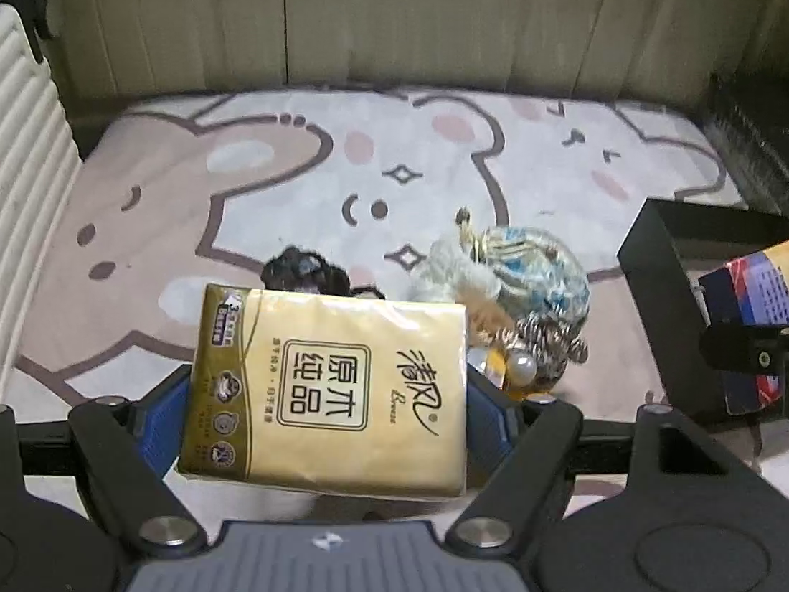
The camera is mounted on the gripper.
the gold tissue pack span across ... 0.070 meters
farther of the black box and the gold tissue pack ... The black box
